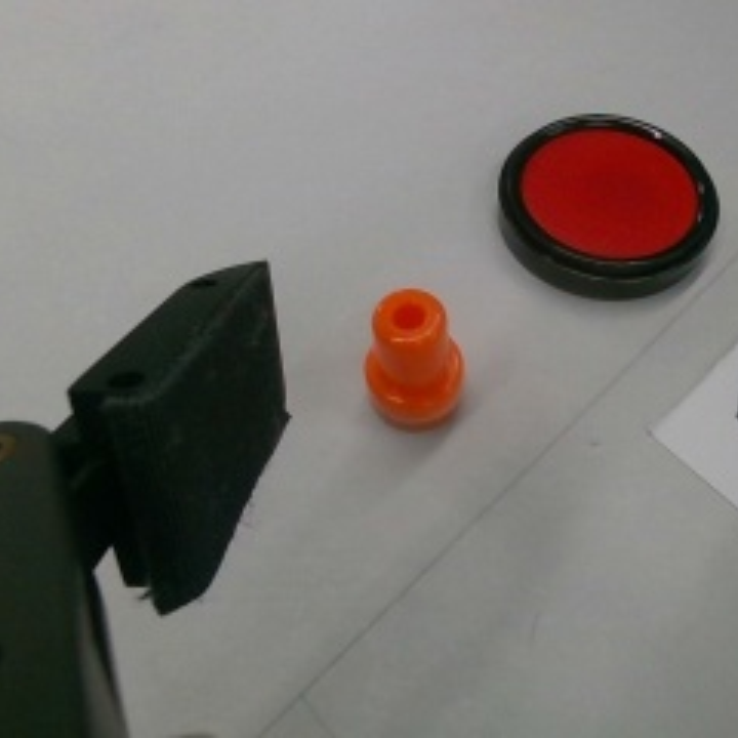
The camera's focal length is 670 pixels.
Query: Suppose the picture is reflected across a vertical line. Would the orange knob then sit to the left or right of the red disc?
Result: Right
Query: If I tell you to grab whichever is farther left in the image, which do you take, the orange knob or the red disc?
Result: The orange knob
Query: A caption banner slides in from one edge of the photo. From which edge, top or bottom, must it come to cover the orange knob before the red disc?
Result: Bottom
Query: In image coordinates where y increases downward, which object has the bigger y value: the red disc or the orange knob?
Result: The orange knob
